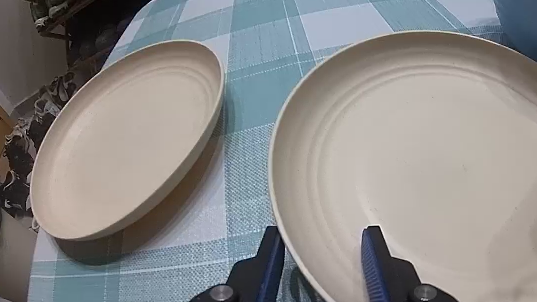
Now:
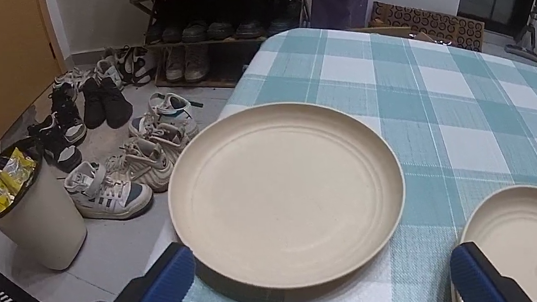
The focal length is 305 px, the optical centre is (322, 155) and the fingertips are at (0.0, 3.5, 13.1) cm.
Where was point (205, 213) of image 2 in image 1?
[64, 190]
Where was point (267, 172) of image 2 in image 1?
[112, 128]
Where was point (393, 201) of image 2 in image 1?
[216, 98]
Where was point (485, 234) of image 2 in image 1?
[345, 108]
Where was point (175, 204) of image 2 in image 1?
[36, 192]
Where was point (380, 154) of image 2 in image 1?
[206, 60]
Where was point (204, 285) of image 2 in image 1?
[66, 257]
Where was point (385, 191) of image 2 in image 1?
[214, 92]
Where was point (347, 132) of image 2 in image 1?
[180, 57]
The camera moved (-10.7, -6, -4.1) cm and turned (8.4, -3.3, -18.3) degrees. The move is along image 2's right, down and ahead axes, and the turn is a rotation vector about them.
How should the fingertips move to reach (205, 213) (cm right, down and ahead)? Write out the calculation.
Match in image 1: (64, 190)
Lens distortion: too large to triangulate
Depth by eye ≈ 23.5 cm
Right of the camera ≈ -9.6 cm
Down from the camera ≈ 4.7 cm
From the fingertips = (right, down, depth) − fingertips = (-9.6, 4.7, 23.5) − (0.0, 3.5, 13.1) = (-9.6, 1.2, 10.4) cm
If I closed now, would that point be between the fingertips? no
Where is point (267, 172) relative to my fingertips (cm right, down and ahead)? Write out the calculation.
Match in image 1: (112, 128)
Lens distortion: too large to triangulate
Depth by eye ≈ 27.3 cm
Right of the camera = (x − centre x) × depth ÷ focal length = (267 − 322) × 27.3 ÷ 305 = -4.9 cm
Down from the camera = (y − centre y) × depth ÷ focal length = (172 − 155) × 27.3 ÷ 305 = 1.5 cm
From the fingertips = (right, down, depth) − fingertips = (-4.9, 1.5, 27.3) − (0.0, 3.5, 13.1) = (-4.9, -2.0, 14.2) cm
If I closed now, would that point be between the fingertips? no
